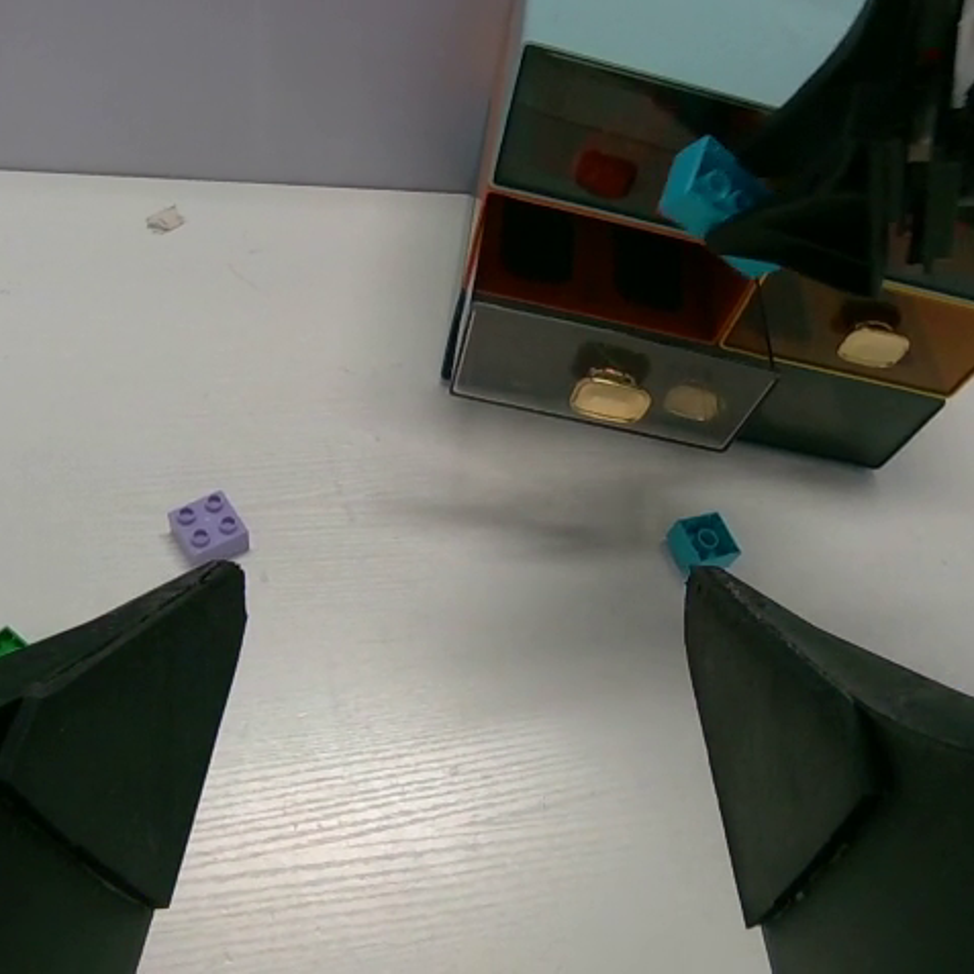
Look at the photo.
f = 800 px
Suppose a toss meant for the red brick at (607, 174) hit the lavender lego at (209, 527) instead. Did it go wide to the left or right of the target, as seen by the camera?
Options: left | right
left

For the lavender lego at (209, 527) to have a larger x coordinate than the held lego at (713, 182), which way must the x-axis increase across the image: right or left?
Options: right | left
left

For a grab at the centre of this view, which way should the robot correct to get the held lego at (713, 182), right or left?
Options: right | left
right

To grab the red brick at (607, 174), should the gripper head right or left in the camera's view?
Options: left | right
right

